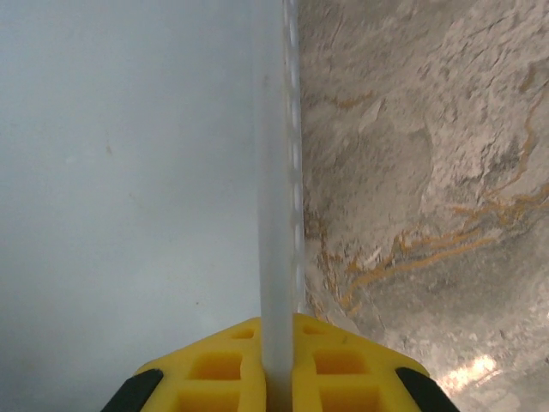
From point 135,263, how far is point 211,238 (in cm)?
4.3

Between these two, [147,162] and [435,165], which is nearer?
[435,165]

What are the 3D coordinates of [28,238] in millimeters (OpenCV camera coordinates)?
(-135, 17, 181)

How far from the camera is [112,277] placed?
17.1 cm

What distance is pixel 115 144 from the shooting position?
0.545ft

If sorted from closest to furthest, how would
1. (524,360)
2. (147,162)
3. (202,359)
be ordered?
(202,359), (524,360), (147,162)

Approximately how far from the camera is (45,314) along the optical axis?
181 mm

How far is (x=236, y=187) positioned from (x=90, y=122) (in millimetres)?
85

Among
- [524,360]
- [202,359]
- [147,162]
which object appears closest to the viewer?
[202,359]

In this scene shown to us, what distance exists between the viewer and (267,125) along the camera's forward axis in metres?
0.064

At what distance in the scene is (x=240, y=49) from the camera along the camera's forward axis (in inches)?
5.86

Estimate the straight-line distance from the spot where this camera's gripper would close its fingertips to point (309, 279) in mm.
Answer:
56

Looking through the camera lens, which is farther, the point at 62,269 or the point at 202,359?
the point at 62,269

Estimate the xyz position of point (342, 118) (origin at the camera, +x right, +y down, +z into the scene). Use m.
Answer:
(0.028, -0.036, 0.140)

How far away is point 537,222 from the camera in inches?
4.96

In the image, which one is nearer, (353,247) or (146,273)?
(353,247)

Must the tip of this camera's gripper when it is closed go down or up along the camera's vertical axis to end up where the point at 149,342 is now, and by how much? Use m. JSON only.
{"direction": "down", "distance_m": 0.033}

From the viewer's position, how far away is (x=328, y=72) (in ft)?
0.458

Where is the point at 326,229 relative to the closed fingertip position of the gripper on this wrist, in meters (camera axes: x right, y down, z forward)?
(0.021, -0.025, 0.051)

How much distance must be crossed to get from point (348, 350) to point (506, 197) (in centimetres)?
9.9

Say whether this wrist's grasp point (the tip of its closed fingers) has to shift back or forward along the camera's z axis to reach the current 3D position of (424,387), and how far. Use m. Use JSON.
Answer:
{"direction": "back", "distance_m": 0.036}

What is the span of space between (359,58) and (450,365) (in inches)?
5.17

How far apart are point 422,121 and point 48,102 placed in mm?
183

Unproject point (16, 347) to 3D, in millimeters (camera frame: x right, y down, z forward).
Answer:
(-146, 79, 187)

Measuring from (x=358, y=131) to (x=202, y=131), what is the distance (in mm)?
70

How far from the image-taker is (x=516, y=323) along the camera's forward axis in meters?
0.130

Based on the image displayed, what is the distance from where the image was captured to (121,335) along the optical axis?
0.171 meters
